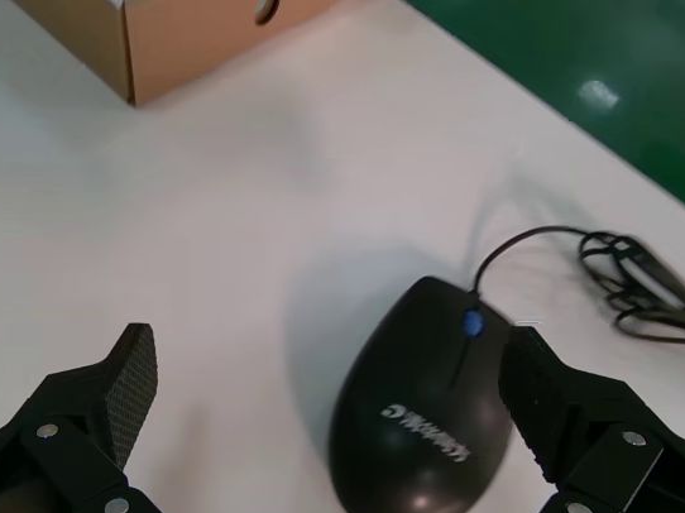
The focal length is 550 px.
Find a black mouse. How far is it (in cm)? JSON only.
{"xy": [420, 430], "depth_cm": 18.5}
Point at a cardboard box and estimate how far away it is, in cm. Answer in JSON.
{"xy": [148, 43], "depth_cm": 26.0}
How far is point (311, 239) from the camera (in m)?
0.27
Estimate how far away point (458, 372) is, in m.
0.20
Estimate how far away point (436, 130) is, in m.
0.33
